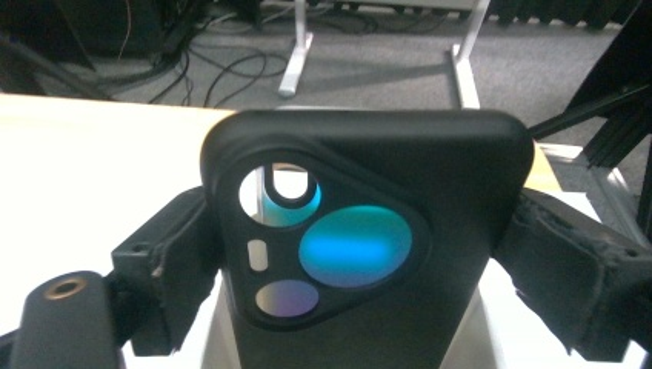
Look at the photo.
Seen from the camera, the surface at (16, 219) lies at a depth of 0.8 feet.
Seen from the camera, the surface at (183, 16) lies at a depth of 5.2 feet.
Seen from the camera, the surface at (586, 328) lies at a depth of 0.2 feet.
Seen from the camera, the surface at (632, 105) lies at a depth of 3.4 feet.
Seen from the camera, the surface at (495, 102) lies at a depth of 4.6 feet.
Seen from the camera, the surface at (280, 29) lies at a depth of 5.7 feet.
